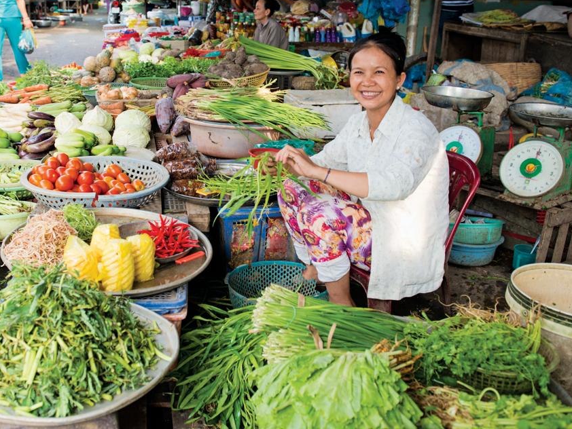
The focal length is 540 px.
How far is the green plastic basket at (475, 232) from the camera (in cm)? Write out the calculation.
Endpoints: (457, 229), (502, 232)
True size ≈ 30.5 cm
Apparent size = √((502 − 457)² + (232 − 229)²) = 45 px
Depth = focal length × true size / apparent size = 540 × 30.5 / 45 = 366.0 cm
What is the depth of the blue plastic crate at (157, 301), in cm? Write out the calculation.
Endpoints: (132, 300), (188, 286)
True size ≈ 23.7 cm
Apparent size = √((188 − 132)² + (300 − 286)²) = 58 px
Depth = focal length × true size / apparent size = 540 × 23.7 / 58 = 220.7 cm
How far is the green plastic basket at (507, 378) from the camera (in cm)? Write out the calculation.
Endpoints: (468, 385), (553, 345)
True size ≈ 27.1 cm
Apparent size = √((553 − 468)² + (385 − 345)²) = 94 px
Depth = focal length × true size / apparent size = 540 × 27.1 / 94 = 155.7 cm
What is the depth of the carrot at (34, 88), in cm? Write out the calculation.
Endpoints: (23, 90), (49, 86)
True size ≈ 27.9 cm
Apparent size = √((49 − 23)² + (90 − 86)²) = 26 px
Depth = focal length × true size / apparent size = 540 × 27.9 / 26 = 579.5 cm
